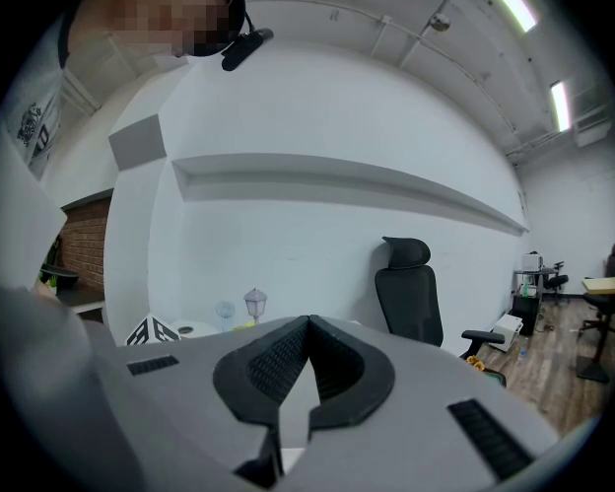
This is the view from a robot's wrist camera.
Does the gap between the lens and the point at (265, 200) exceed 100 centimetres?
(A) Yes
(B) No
B
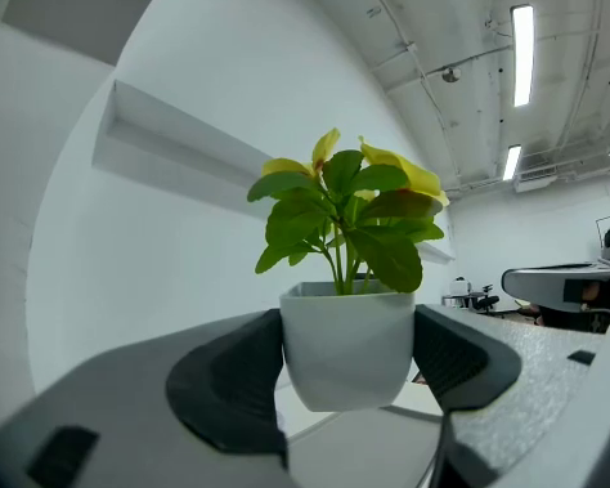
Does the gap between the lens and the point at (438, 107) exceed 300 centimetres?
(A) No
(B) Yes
A
